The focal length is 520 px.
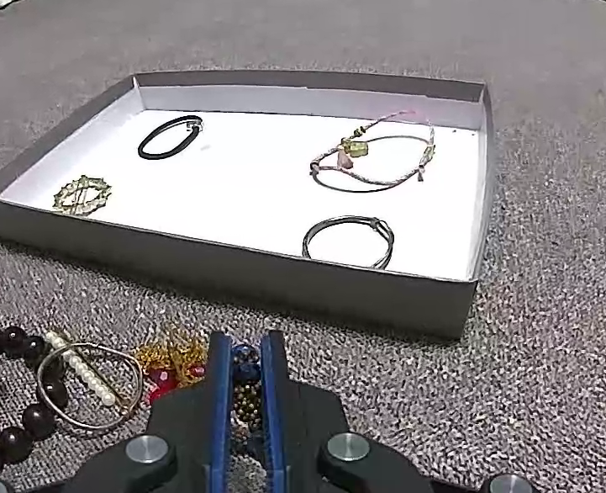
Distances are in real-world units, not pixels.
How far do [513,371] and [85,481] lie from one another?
17.3 cm

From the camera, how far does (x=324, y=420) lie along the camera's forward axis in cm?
9.2

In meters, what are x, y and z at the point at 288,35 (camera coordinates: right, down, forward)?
(-0.012, -0.230, 0.535)

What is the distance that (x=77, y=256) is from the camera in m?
0.270

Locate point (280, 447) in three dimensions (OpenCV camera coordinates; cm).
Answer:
(-0.3, 3.4, 8.4)

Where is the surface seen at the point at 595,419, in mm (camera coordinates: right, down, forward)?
(115, 67, 170)

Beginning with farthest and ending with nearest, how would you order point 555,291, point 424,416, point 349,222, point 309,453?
point 349,222 → point 555,291 → point 424,416 → point 309,453

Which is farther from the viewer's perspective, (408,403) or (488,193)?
(488,193)

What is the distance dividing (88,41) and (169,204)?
16.82 inches

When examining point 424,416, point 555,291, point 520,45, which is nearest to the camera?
point 424,416

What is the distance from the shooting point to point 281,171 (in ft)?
1.071

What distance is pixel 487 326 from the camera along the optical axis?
21.7 cm

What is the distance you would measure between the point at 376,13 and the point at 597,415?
1.775 feet

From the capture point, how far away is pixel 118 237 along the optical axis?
0.242 meters

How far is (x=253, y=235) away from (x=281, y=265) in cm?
6.8

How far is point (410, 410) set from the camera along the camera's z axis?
0.610ft

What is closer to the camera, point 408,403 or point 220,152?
point 408,403

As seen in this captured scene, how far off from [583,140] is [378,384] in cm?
26.0

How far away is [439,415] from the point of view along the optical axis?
18.2 centimetres

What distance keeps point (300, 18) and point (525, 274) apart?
45.8 centimetres

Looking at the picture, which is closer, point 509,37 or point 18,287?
point 18,287

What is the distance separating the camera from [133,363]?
21.7 cm

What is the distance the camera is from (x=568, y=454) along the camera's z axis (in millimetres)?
162
